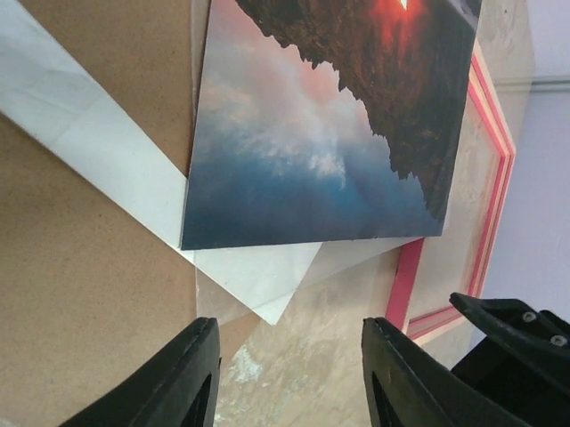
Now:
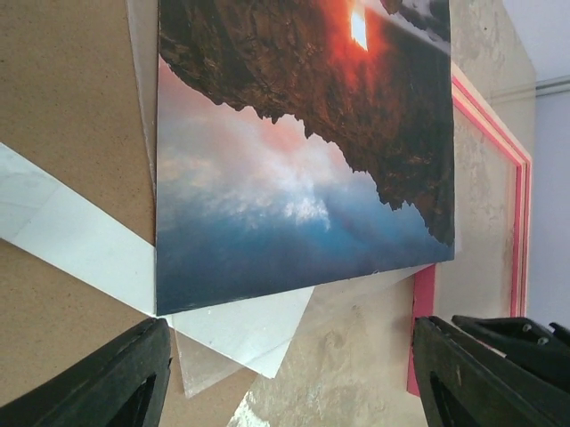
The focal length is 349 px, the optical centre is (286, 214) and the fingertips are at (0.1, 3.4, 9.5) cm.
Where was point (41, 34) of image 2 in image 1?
out of view
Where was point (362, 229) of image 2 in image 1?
[370, 194]
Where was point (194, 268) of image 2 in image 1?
[221, 206]
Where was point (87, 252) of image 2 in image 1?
[122, 172]
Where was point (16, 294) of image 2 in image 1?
[49, 206]
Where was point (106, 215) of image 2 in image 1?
[144, 135]
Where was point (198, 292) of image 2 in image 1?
[221, 231]
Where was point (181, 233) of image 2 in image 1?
[214, 168]
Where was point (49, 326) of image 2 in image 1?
[78, 245]
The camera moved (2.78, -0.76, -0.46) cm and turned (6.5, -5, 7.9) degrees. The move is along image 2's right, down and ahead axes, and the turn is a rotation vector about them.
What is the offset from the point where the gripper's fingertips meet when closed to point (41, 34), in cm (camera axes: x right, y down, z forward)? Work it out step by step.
Match in image 1: out of view, so can't triangulate
Depth by eye ≈ 11.7 cm
Right of the camera = (x − centre x) × depth / focal length = (41 − 286) × 11.7 / 349 = -8.2 cm
Down from the camera = (y − centre y) × depth / focal length = (34 − 214) × 11.7 / 349 = -6.0 cm
From the fingertips = (right, down, depth) − fingertips = (-8.2, -6.0, 11.7) − (0.1, 3.4, 9.5) = (-8.3, -9.4, 2.2) cm
Between the fingers? no
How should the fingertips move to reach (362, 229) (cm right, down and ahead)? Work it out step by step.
Match in image 1: (370, 194)
Lens distortion: small
With the camera's turn undone = (370, 194) rotated by (-6.5, 5, -7.9) degrees = (402, 220)
Parallax in x = 402 − 362 = 40 px
Pixels from centre = 402 − 286 = 116 px
Depth = (focal length × move right − pixels from centre × move ahead) / parallax = (349 × 2.78 − 116 × (-0.46)) / 40 = (970.22 − (-53.36)) / 40 = 1023.58 / 40 = 25.6 cm
Right of the camera = (x − centre x) × depth / focal length = (362 − 286) × 25.6 / 349 = 5.6 cm
Down from the camera = (y − centre y) × depth / focal length = (229 − 214) × 25.6 / 349 = 1.1 cm
From the fingertips = (right, down, depth) − fingertips = (5.6, 1.1, 25.6) − (0.1, 3.4, 9.5) = (5.5, -2.3, 16.1) cm
Between the fingers? no
